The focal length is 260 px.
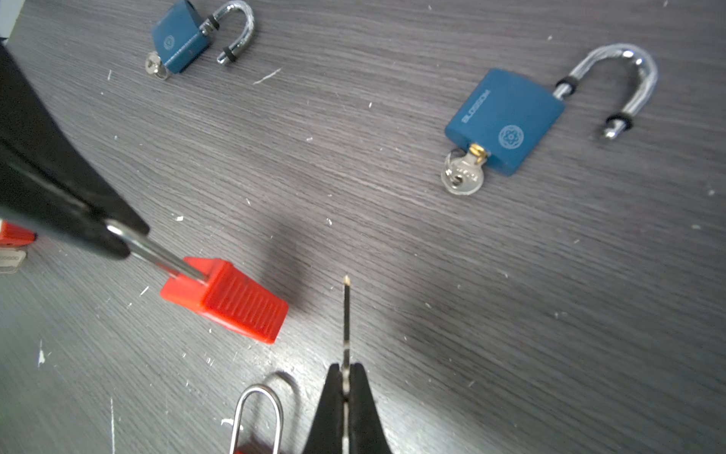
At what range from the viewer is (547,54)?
13.7 cm

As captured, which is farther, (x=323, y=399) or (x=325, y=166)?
(x=325, y=166)

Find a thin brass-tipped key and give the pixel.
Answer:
[346,315]

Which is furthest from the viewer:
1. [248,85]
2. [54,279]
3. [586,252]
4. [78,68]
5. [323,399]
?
[78,68]

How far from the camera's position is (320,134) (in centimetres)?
16.2

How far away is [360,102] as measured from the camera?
0.520 ft

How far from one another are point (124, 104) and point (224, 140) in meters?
0.131

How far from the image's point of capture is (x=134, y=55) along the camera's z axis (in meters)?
0.227

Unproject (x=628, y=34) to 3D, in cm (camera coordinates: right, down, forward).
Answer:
(12.3, -8.4, 12.9)

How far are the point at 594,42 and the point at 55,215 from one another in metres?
0.222

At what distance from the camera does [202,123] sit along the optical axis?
0.626ft

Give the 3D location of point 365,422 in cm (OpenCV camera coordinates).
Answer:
(0.0, 4.7, 6.6)

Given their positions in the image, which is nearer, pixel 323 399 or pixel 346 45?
pixel 323 399

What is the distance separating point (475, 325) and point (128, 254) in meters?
0.144

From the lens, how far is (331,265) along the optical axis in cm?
14.7

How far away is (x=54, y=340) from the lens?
0.655 ft

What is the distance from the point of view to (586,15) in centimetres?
13.5

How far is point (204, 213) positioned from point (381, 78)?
147mm
